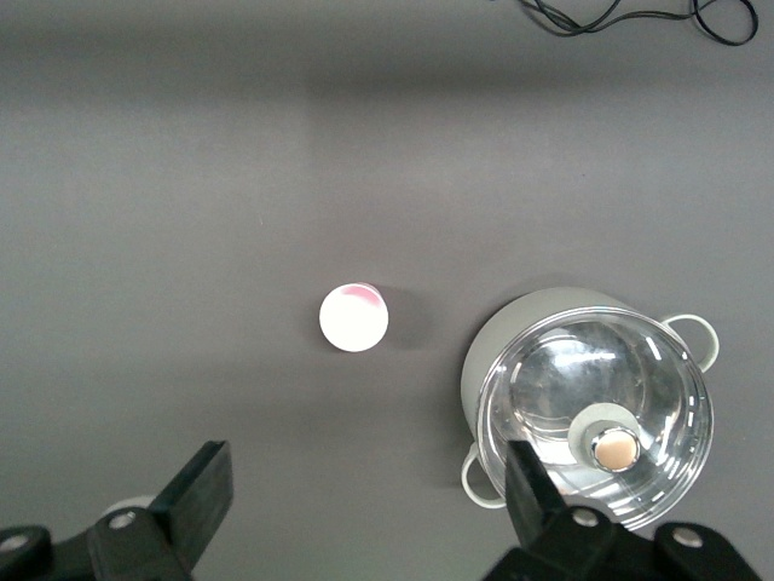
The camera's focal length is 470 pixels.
Query: Does a 9 centimetres opening suffice to grasp the round knob @ [617, 444] across its width? Yes or no?
Result: yes
